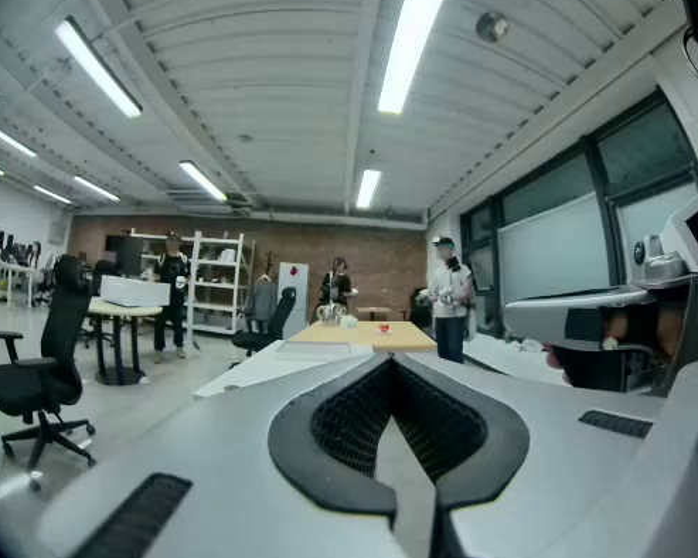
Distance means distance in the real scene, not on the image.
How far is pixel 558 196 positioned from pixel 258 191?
4.891 metres

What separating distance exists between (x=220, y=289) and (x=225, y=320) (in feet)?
2.123

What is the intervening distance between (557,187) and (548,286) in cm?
119.8

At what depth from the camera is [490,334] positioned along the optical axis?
2.784 meters

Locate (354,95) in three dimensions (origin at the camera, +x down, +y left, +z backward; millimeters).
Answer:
(-1529, 10, -1419)

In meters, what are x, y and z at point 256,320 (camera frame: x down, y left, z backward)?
(0.469, 1.014, -2.343)

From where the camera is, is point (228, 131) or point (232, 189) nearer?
point (228, 131)

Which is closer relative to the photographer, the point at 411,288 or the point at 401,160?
the point at 401,160

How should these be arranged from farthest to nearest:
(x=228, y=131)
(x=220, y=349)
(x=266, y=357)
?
(x=220, y=349) → (x=228, y=131) → (x=266, y=357)

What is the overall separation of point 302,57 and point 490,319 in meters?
3.968

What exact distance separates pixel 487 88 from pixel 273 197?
4119 mm

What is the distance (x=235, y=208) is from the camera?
4116 mm

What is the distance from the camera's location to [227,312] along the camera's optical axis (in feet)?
14.256

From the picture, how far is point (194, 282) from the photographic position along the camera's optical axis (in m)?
3.823

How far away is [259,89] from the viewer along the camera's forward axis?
1.531m

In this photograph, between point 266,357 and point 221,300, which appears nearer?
point 266,357

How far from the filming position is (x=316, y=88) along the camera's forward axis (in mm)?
1507

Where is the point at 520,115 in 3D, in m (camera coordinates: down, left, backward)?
(-1.620, -1.673, -1.325)

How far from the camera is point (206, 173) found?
3.212 metres

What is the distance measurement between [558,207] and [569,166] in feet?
1.670

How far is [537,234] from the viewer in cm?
194.9

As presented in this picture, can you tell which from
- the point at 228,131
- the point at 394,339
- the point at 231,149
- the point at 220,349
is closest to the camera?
the point at 394,339

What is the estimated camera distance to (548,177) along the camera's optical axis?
5.611 ft
